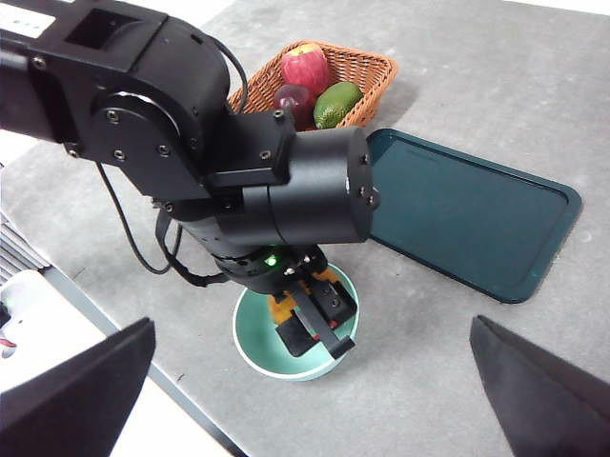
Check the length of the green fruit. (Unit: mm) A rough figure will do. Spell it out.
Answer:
seventy-three millimetres
